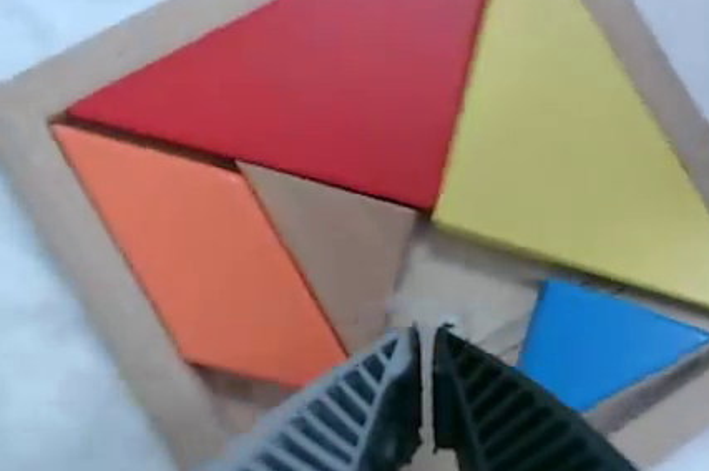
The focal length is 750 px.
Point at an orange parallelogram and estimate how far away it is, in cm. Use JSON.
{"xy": [200, 254], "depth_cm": 13.8}
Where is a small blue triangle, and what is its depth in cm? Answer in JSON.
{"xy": [598, 340], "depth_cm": 14.5}
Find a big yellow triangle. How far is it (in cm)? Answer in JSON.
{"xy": [575, 146], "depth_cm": 14.6}
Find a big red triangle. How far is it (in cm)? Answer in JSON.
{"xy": [324, 72], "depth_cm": 14.3}
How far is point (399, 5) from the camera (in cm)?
14.6
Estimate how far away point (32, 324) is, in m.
0.139
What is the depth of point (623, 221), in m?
0.146
